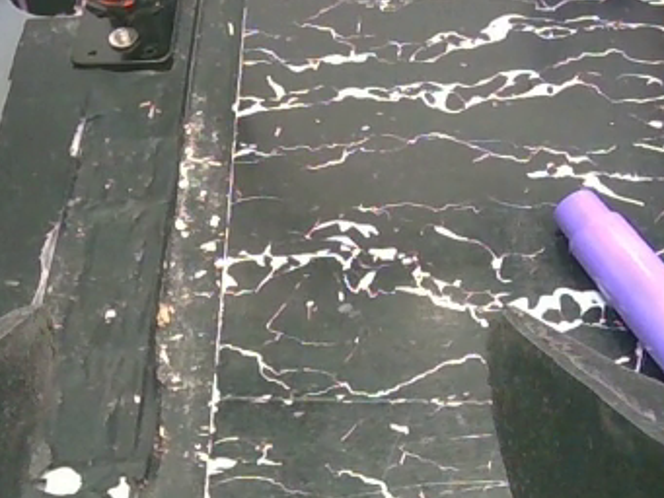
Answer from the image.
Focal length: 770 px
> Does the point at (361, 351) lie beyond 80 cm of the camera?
no
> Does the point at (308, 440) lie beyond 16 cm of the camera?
yes
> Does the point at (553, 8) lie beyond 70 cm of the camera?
no
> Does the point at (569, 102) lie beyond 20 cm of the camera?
yes
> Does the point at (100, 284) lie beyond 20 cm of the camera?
yes
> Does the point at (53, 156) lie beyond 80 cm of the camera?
no
